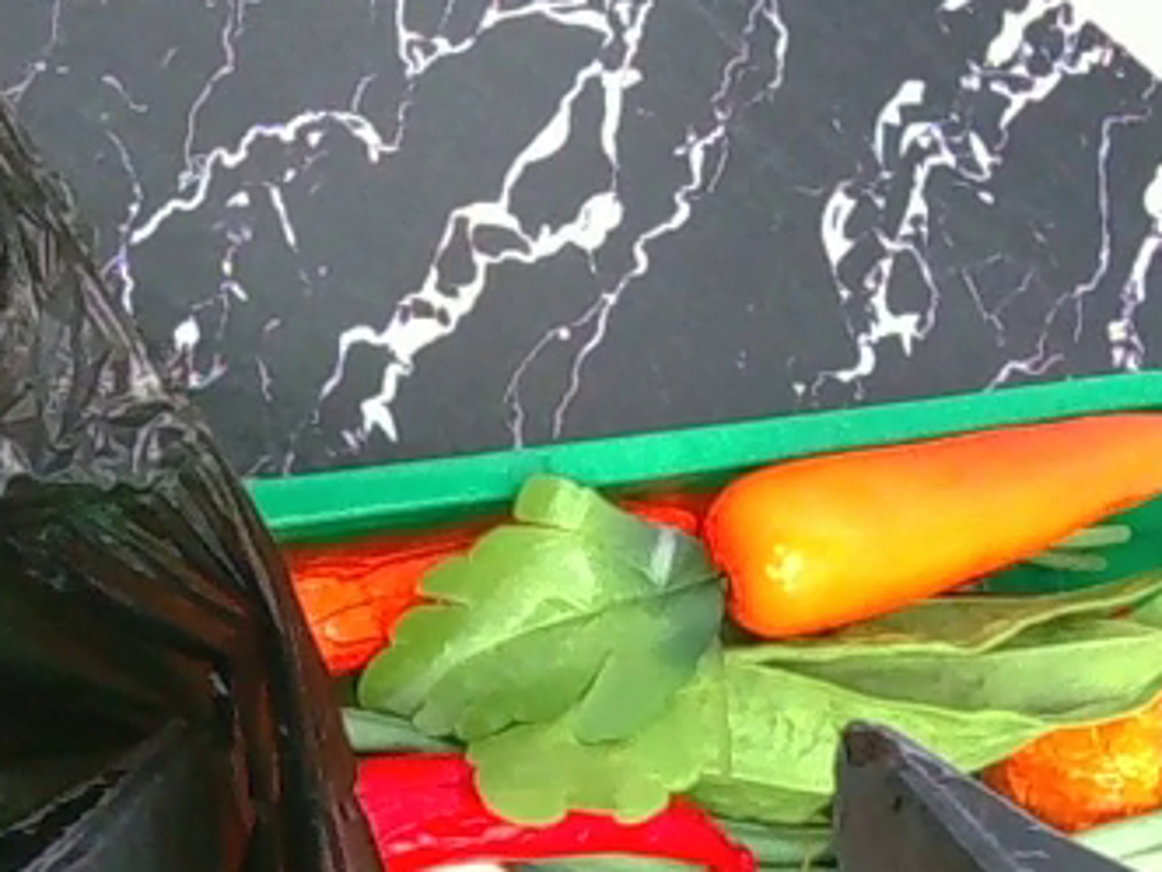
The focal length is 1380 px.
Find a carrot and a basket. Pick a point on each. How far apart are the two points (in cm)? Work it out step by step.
Carrot: pixel (957, 520), depth ≈ 36.5 cm
Basket: pixel (957, 418), depth ≈ 38.7 cm
Offset across the image ≈ 3.1 cm
Depth offset = 38.7 − 36.5 = 2.2 cm
Distance = √(offset across the image² + depth offset²) = √(3.1² + 2.2²) = 3.8 cm
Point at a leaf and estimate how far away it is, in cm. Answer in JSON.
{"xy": [554, 660], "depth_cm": 33.8}
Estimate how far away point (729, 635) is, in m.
0.364
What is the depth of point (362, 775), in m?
0.323
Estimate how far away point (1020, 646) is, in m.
0.383
